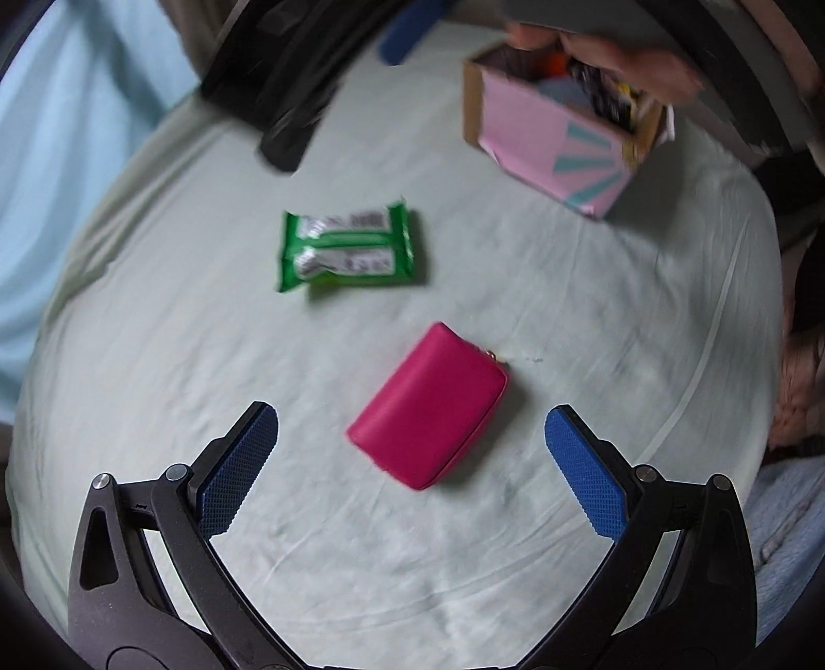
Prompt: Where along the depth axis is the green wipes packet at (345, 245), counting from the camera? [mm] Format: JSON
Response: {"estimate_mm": 234}

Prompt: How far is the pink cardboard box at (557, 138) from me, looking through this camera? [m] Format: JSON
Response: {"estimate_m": 0.207}

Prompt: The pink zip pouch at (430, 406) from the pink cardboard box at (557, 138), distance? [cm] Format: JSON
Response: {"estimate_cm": 22.7}

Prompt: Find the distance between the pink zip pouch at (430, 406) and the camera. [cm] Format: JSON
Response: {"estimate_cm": 18.7}

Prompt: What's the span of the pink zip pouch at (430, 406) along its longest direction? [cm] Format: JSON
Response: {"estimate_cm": 9.8}

